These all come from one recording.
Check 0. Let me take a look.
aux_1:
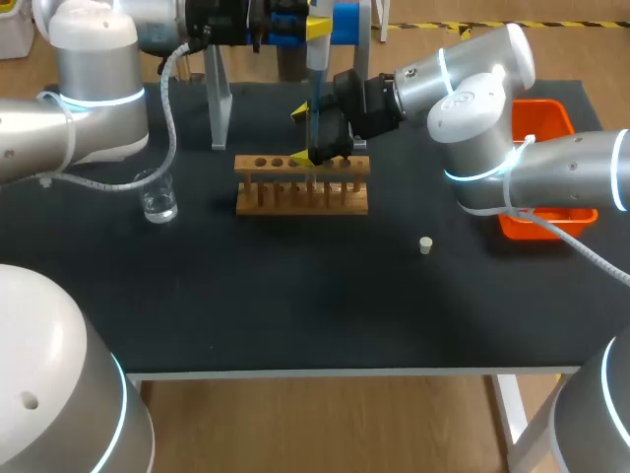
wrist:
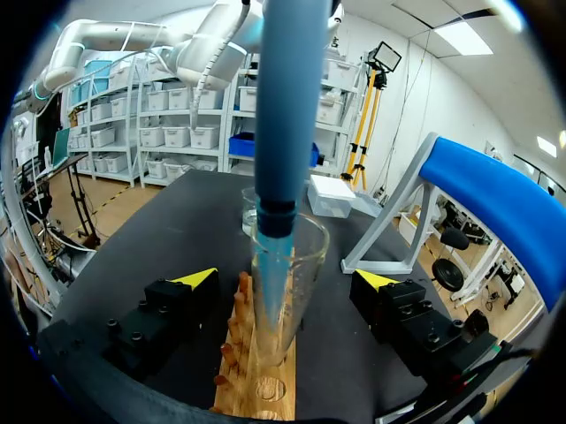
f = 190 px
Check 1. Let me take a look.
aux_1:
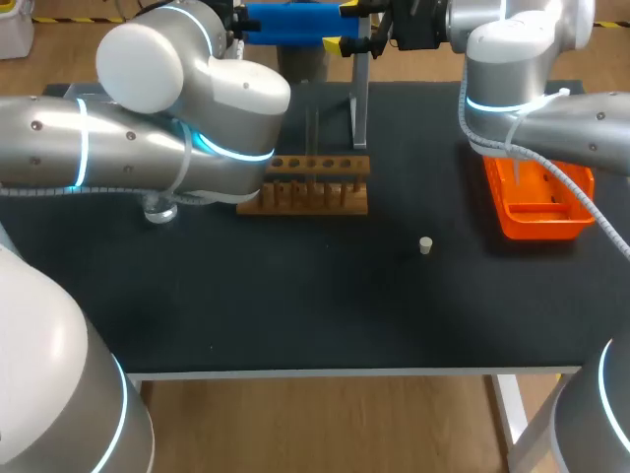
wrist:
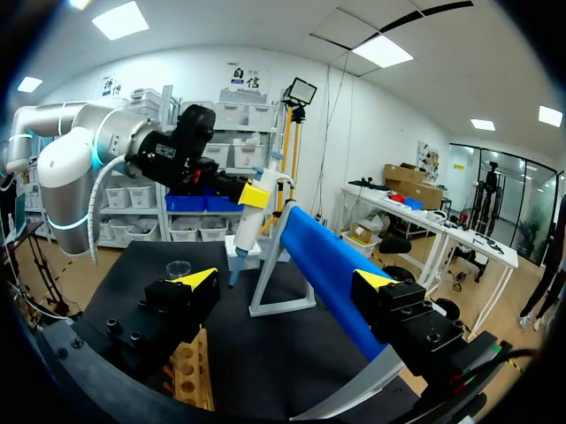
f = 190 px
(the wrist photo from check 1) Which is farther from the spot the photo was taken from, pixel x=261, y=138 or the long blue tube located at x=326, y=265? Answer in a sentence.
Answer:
Of pixel x=261, y=138 and the long blue tube located at x=326, y=265, the one farther from the camera is pixel x=261, y=138.
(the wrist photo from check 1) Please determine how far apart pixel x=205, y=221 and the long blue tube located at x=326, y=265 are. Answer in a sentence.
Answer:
distance from pixel x=205, y=221 to the long blue tube located at x=326, y=265 is roughly 208.0 centimeters
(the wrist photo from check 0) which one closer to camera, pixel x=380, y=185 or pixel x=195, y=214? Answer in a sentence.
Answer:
Checking pixel x=380, y=185 against pixel x=195, y=214, the one with less depth is pixel x=195, y=214.
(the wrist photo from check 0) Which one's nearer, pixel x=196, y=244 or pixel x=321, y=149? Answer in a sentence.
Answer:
Out of pixel x=196, y=244 and pixel x=321, y=149, closest to the camera is pixel x=196, y=244.
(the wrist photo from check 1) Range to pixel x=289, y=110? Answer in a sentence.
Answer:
Measured from the camera, pixel x=289, y=110 is 156.6 centimeters away.
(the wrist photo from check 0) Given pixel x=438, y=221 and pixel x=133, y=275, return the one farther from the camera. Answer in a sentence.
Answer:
Of pixel x=438, y=221 and pixel x=133, y=275, the more distant from the viewpoint is pixel x=438, y=221.
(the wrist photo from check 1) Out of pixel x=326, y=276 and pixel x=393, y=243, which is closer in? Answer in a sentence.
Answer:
Weighing pixel x=326, y=276 against pixel x=393, y=243 for camera distance, the nearer is pixel x=326, y=276.
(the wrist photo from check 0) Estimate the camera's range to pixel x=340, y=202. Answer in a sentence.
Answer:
As far as I can tell, pixel x=340, y=202 is 46.3 centimeters from the camera.
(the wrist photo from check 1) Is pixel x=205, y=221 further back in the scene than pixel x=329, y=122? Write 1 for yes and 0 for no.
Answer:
0
